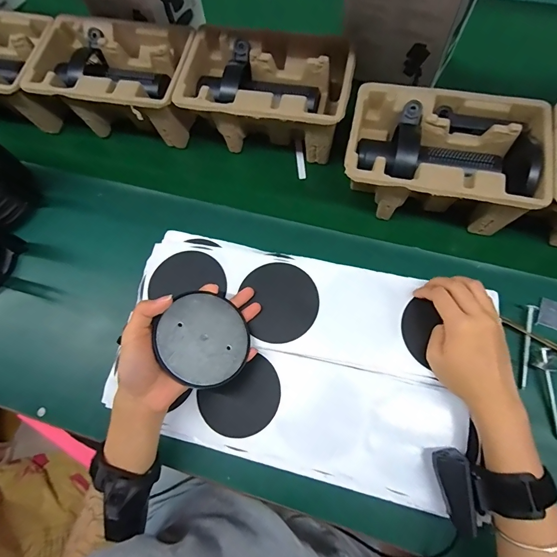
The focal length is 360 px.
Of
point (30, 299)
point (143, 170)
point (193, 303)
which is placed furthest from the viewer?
point (143, 170)

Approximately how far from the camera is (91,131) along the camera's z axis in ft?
1.940

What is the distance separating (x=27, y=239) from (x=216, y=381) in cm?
40.5

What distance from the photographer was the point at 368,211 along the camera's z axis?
524mm

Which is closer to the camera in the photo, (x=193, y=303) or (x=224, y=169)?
(x=193, y=303)

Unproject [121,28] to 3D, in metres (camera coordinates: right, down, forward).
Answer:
(-0.231, -0.369, 0.522)

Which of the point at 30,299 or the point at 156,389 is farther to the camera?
the point at 30,299

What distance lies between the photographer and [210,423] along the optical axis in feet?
1.308

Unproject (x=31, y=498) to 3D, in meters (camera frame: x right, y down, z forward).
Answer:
(-0.709, 0.631, 1.021)

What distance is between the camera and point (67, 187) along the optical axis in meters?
0.538

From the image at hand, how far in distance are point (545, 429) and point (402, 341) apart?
195 mm

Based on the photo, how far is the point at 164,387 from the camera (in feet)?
1.136

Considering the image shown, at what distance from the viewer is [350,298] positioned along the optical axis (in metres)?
0.415

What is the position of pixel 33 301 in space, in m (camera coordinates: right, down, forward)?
(-0.364, 0.034, 0.527)

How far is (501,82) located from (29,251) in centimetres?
86.7

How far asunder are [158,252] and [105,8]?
0.407 metres

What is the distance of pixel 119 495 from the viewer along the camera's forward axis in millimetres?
317

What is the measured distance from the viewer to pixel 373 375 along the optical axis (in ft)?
1.361

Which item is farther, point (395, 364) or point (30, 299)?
point (30, 299)

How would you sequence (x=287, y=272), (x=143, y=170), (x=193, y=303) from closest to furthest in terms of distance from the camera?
(x=193, y=303), (x=287, y=272), (x=143, y=170)

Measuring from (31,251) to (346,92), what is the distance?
503 millimetres

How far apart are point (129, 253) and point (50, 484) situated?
36.92 inches

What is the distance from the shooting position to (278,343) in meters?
0.402
